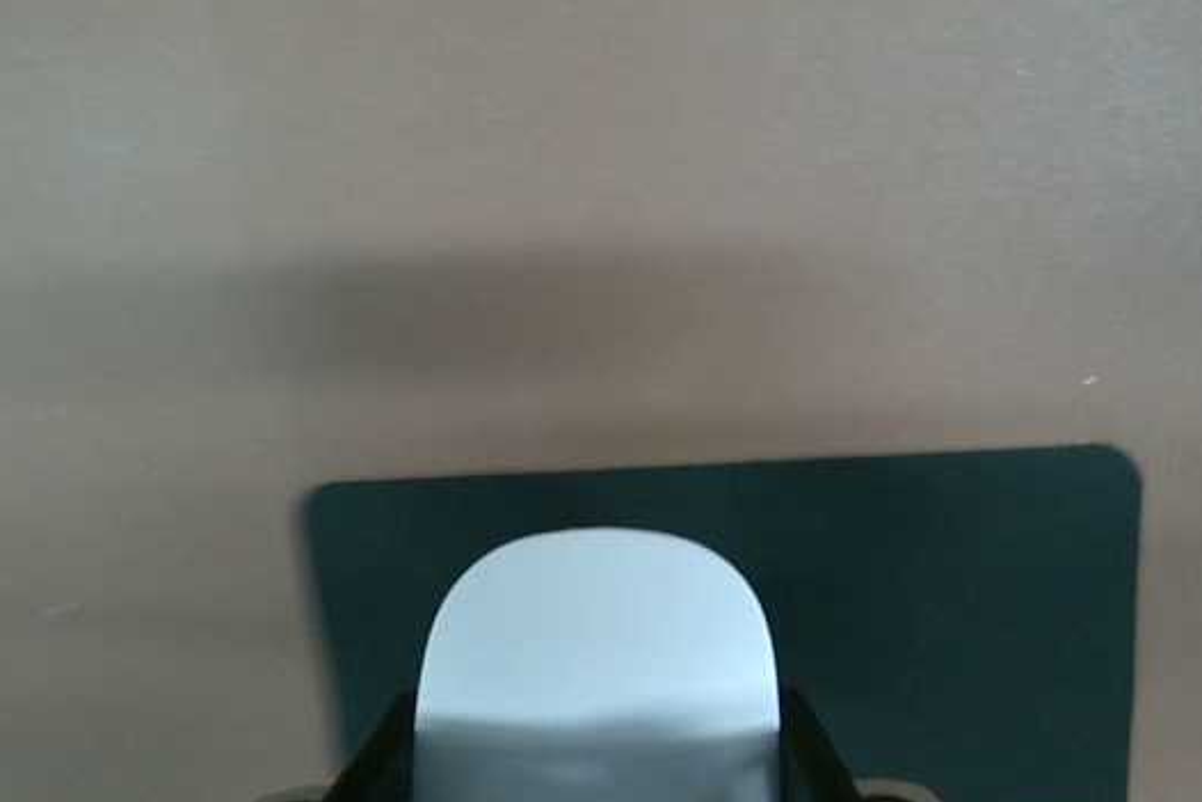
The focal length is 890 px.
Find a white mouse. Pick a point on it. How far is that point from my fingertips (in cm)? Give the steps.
Where the fingertips would meet: pixel (602, 728), depth ≈ 16.4 cm
White mouse: pixel (597, 716), depth ≈ 13.5 cm
Forward = object depth - fingertip depth = 13.5 - 16.4 = -2.9 cm
Right of the fingertips ≈ 0.1 cm
Down from the fingertips ≈ -1.3 cm
Distance = sqrt(forward^2 + right^2 + down^2) = sqrt((-2.9)^2 + 0.1^2 + (-1.3)^2) = 3.2 cm
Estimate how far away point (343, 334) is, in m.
0.216
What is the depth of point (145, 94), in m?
0.206
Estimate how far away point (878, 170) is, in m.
0.197
